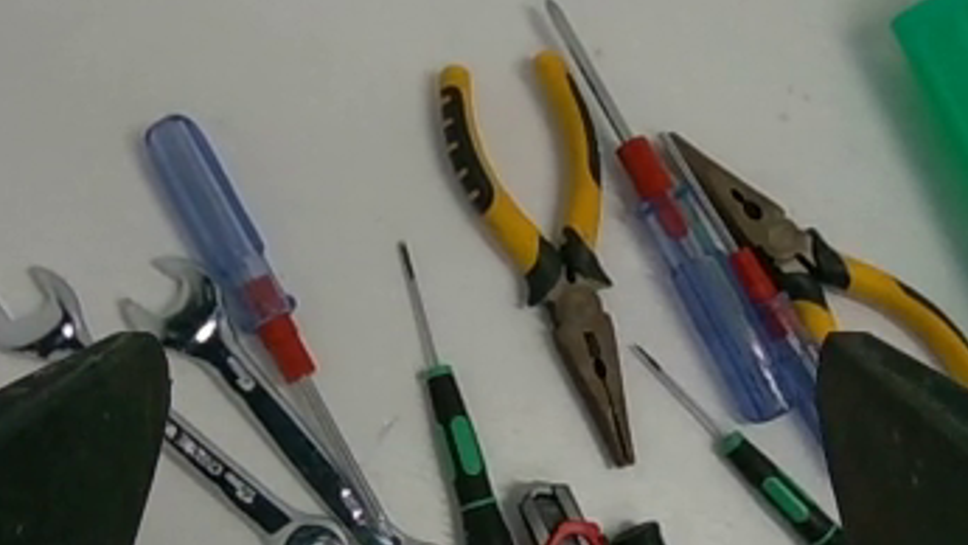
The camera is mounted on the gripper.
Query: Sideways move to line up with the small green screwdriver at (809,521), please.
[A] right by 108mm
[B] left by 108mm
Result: [A] right by 108mm
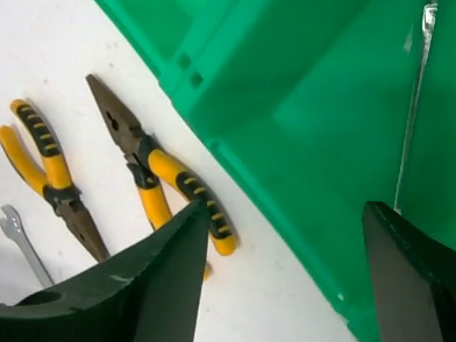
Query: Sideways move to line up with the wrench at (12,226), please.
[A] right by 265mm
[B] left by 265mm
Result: [B] left by 265mm
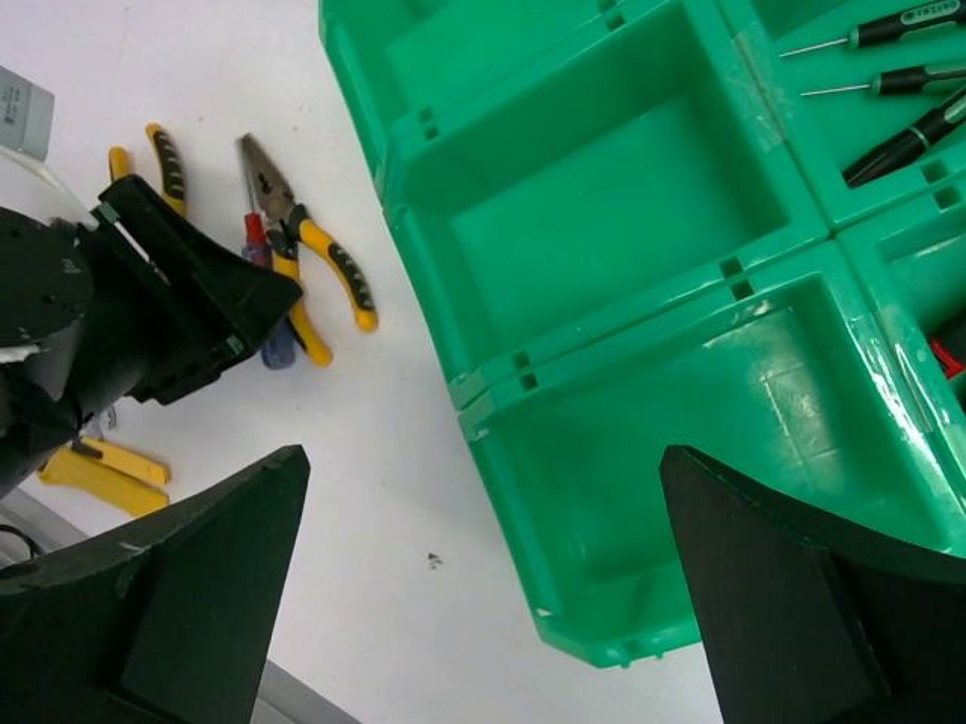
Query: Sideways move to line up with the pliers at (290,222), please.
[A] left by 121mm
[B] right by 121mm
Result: [A] left by 121mm
